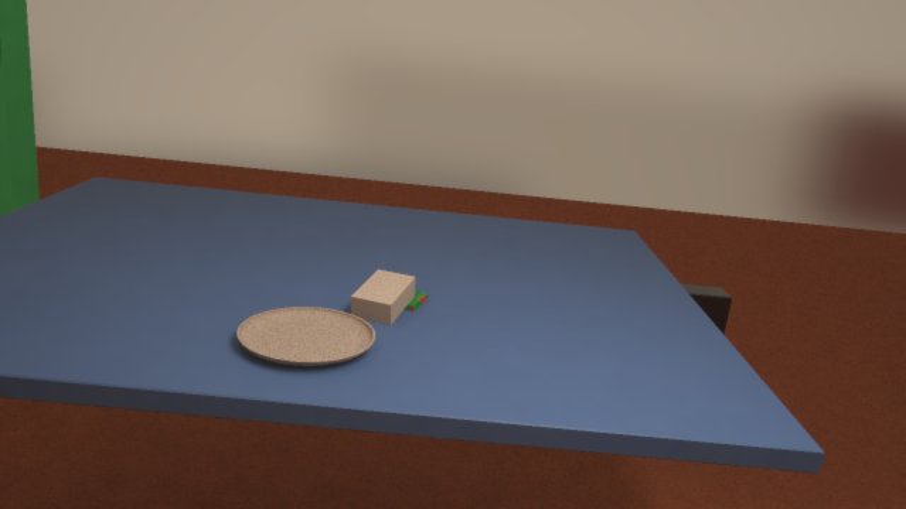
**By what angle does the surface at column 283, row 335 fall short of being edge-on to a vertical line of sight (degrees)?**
90 degrees

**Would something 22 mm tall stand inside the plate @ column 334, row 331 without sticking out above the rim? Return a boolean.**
false

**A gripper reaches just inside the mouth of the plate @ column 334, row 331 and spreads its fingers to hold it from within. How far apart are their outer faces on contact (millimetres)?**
173 mm

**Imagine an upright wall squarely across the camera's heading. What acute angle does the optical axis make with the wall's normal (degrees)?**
17 degrees

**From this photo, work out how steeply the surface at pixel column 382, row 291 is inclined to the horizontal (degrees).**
8 degrees

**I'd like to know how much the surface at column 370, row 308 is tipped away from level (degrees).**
83 degrees

